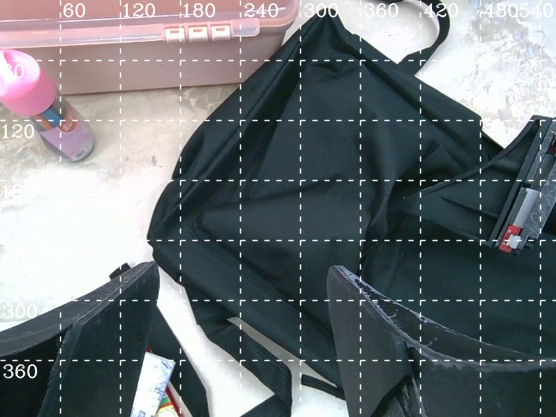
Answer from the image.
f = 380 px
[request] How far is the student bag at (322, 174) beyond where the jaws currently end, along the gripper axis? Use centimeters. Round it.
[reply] 16
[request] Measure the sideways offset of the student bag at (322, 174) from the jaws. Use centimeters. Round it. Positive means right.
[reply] +6
